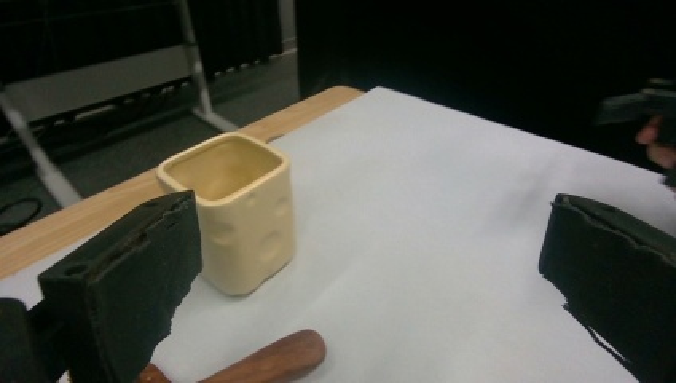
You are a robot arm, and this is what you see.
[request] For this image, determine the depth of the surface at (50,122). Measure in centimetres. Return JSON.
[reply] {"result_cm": 155.2}
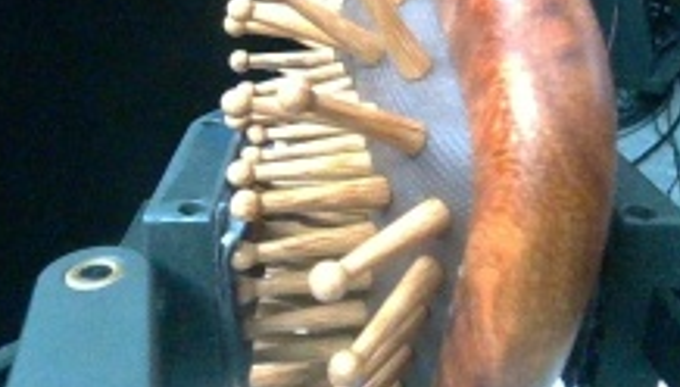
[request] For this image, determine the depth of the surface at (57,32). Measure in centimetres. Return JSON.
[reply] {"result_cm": 105.4}
